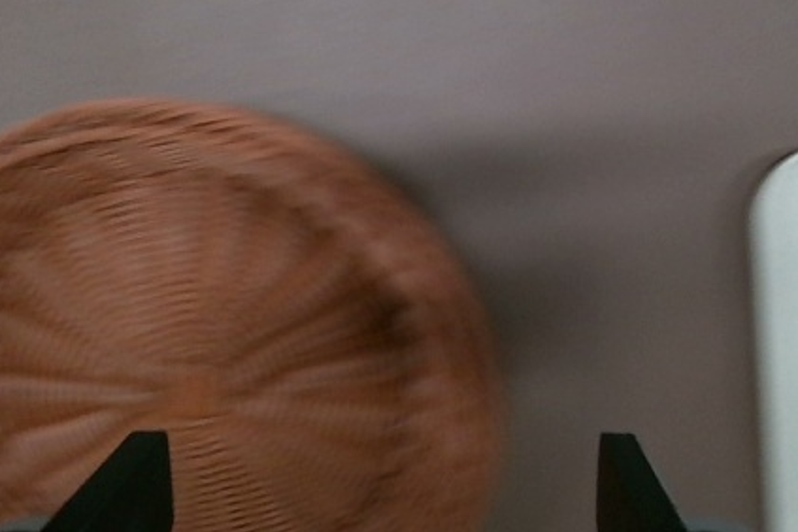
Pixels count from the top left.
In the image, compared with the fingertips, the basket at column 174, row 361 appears higher.
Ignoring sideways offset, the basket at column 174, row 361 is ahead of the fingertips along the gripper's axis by 198 mm.
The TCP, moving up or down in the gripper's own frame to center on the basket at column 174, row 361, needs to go 57 mm down.
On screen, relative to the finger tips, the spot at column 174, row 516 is lower.
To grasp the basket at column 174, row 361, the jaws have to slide left.
